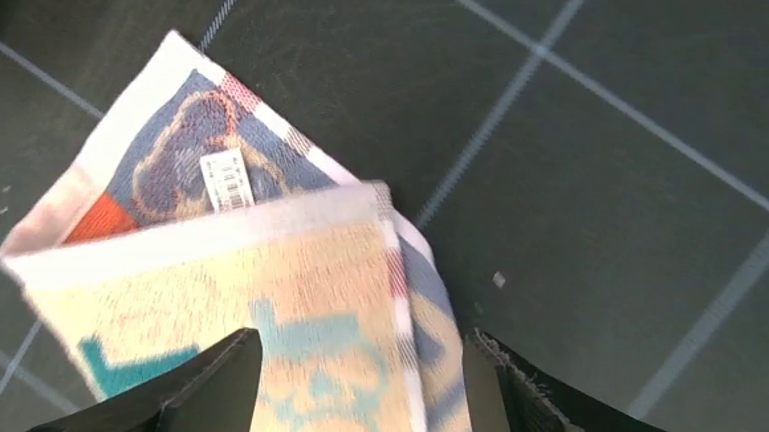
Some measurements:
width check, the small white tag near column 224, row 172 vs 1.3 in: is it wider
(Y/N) N
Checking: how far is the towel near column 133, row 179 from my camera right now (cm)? The camera is 20.0 cm from the towel near column 133, row 179.
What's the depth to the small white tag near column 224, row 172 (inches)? That's 7.6 in.
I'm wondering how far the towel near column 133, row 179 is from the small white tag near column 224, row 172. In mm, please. 38 mm or so.
